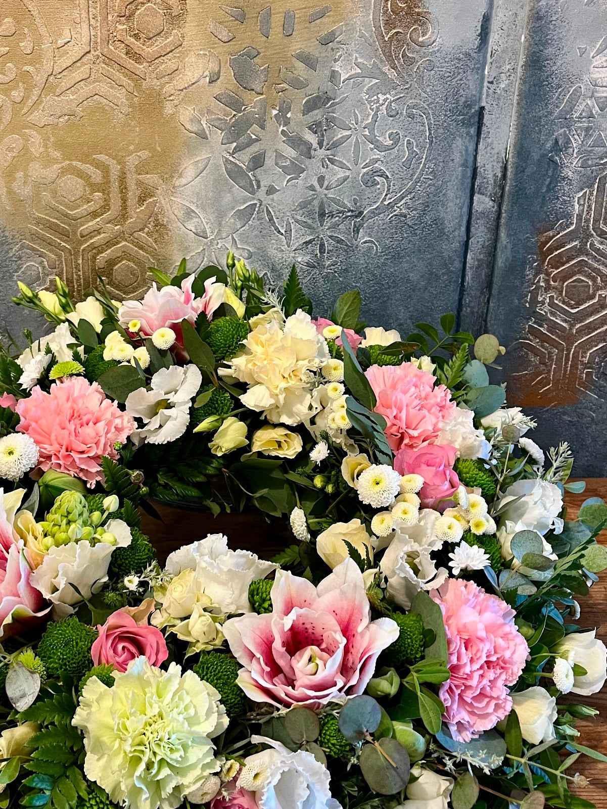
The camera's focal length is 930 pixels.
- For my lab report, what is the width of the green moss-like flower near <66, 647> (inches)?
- 1.3 in
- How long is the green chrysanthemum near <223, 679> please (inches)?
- 1.4 in
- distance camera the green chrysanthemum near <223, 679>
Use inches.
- 19.0 in
